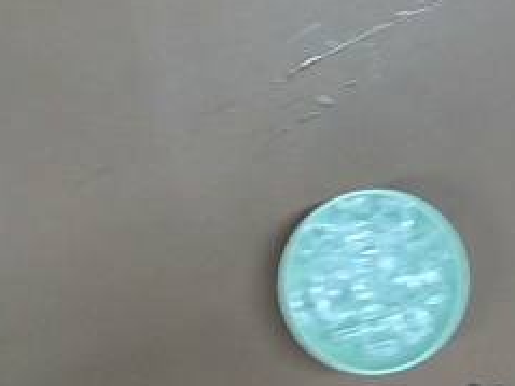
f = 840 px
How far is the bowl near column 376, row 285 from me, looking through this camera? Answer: 62 centimetres
